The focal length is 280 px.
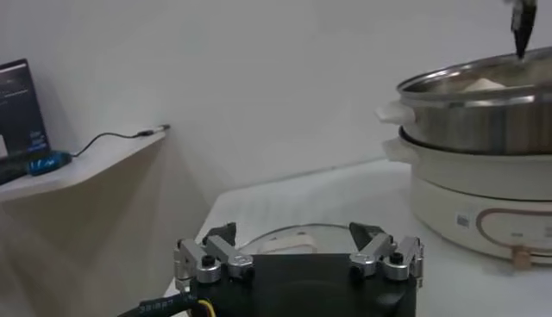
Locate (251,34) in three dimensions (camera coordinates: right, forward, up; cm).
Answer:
(-6.5, 66.9, 30.1)

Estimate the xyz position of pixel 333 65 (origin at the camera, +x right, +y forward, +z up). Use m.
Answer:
(0.132, 0.685, 0.231)

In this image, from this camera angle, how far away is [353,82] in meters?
0.70

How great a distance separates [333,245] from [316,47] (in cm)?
45.9

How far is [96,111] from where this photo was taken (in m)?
0.74

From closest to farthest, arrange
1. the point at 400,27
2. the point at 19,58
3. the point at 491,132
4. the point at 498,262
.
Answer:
the point at 491,132 → the point at 498,262 → the point at 400,27 → the point at 19,58

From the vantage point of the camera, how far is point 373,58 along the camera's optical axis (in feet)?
2.22

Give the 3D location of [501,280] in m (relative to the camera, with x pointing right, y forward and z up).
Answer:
(0.261, 0.329, -0.140)

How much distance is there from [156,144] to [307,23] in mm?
493

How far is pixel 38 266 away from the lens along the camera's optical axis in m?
0.90

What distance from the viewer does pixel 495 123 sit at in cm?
29.1

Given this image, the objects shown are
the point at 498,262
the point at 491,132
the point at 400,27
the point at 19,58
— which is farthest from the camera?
the point at 19,58

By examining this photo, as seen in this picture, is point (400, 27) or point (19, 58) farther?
point (19, 58)

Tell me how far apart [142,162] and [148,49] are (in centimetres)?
29.6

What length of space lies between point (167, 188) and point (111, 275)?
14.92 inches

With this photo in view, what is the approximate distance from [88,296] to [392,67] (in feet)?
3.81

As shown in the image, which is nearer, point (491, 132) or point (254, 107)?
point (491, 132)

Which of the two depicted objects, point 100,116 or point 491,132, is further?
point 100,116

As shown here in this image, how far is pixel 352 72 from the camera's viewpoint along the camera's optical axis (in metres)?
0.69

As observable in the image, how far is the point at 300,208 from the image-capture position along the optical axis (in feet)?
1.98

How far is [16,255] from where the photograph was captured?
0.89 meters

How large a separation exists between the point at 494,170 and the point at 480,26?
20.37 inches

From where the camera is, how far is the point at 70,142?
768 mm
